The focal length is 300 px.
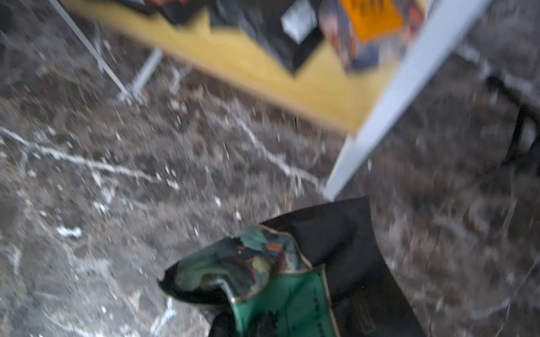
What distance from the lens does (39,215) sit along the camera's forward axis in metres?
0.35

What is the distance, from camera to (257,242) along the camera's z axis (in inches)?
3.96

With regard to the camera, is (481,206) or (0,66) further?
(0,66)

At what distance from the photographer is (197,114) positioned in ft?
1.26

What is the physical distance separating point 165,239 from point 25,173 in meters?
0.21

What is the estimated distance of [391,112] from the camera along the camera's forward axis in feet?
0.55

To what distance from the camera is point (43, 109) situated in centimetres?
38.3

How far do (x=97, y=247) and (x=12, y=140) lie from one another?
192 millimetres

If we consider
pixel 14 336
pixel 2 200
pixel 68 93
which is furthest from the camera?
pixel 68 93

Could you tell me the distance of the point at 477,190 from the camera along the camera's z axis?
366mm

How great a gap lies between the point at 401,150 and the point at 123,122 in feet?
1.15

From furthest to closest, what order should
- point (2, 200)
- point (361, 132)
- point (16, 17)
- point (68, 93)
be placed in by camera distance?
point (16, 17), point (68, 93), point (2, 200), point (361, 132)

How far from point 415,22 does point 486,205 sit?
0.757 feet

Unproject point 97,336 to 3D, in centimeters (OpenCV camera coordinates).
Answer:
(-18.5, 16.7, 31.4)

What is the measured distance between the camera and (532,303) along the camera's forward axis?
0.34 meters

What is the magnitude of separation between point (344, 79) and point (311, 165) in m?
0.17

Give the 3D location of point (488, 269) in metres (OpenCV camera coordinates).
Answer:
(0.222, 0.095, 0.344)

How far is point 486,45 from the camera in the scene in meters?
0.42

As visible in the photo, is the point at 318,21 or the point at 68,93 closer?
the point at 318,21

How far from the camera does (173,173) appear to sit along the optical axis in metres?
0.36

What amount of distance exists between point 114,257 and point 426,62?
0.34 meters

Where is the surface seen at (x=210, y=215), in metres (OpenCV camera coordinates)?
(-0.071, 0.051, 0.351)
